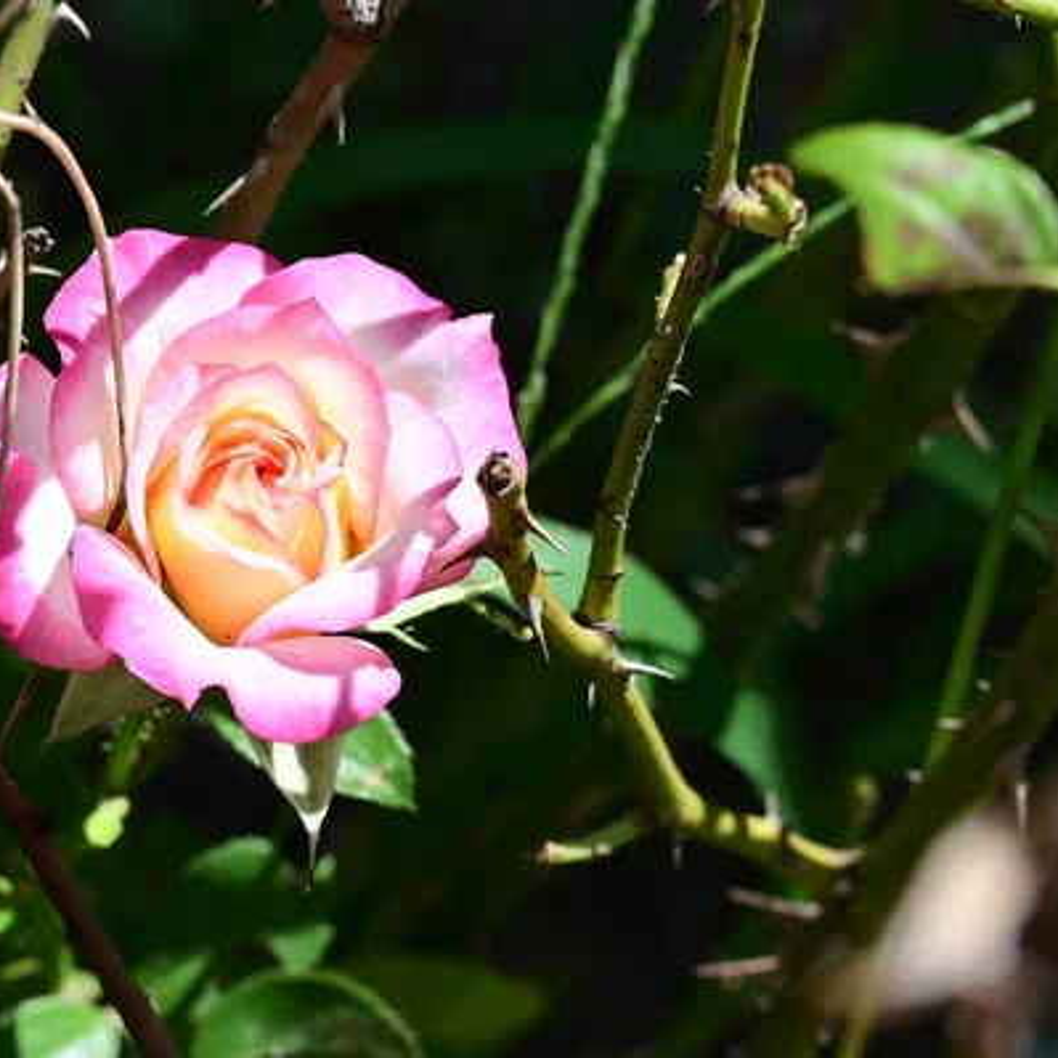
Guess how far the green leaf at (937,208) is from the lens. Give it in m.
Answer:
~0.388 meters
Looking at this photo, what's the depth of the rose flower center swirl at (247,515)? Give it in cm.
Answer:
~48.9 centimeters
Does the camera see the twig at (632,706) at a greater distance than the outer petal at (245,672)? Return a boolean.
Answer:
true
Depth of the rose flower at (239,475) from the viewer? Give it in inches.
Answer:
~19.4 inches
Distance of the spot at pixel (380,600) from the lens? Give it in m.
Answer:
~0.478 meters
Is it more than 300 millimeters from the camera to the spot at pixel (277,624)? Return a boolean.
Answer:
true
